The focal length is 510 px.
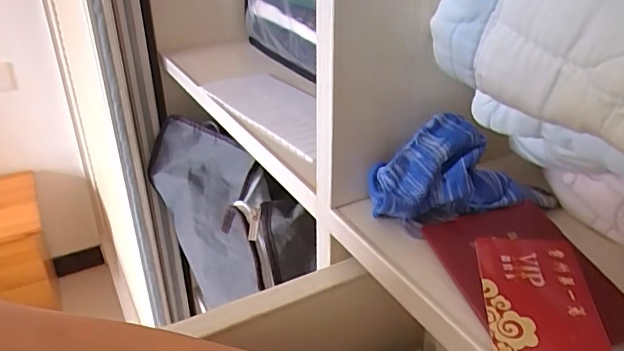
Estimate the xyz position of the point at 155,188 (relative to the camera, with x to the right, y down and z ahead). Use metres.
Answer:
(-0.234, 0.019, 0.760)

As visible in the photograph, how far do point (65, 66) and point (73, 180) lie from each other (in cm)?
42.6

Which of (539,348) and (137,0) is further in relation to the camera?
(137,0)

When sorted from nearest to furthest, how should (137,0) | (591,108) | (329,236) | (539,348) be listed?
(591,108) < (539,348) < (329,236) < (137,0)

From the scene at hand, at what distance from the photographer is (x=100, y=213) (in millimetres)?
1667

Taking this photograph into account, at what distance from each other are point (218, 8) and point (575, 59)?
68.6 cm

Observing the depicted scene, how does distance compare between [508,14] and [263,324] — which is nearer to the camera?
[508,14]

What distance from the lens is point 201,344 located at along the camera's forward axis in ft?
0.899

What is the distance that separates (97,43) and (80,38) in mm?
621

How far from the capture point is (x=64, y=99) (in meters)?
1.518

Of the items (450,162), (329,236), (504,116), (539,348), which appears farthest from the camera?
(329,236)

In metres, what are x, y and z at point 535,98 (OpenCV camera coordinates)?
(0.082, -0.028, 0.187)

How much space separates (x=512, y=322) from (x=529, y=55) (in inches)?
5.54

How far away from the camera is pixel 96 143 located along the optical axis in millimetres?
1548

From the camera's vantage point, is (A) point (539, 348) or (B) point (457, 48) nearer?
(B) point (457, 48)

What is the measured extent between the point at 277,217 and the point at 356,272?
11.7 centimetres

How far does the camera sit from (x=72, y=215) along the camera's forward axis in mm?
1629

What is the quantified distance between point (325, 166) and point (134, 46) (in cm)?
46.8

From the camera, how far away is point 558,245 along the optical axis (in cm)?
29.9

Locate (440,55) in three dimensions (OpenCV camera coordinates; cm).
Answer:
(5.5, -5.1, 21.6)

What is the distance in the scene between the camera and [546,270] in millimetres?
286

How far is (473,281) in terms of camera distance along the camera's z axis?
284 mm

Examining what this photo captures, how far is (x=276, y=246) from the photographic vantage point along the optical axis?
458 millimetres
